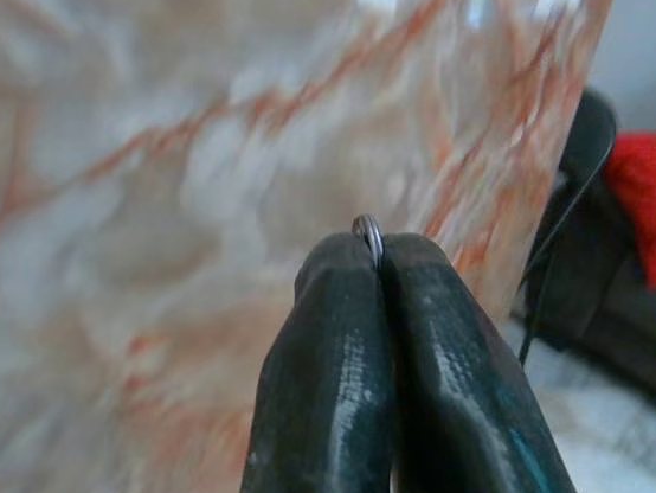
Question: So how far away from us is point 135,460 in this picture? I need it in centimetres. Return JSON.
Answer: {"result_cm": 25.5}

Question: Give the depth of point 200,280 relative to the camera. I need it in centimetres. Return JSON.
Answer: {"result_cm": 23.7}

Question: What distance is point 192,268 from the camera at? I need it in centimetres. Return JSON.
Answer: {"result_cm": 23.0}

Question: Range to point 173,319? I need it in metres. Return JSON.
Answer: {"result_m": 0.234}

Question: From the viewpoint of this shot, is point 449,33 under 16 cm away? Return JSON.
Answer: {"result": false}

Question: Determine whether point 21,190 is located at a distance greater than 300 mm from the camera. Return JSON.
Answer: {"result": false}

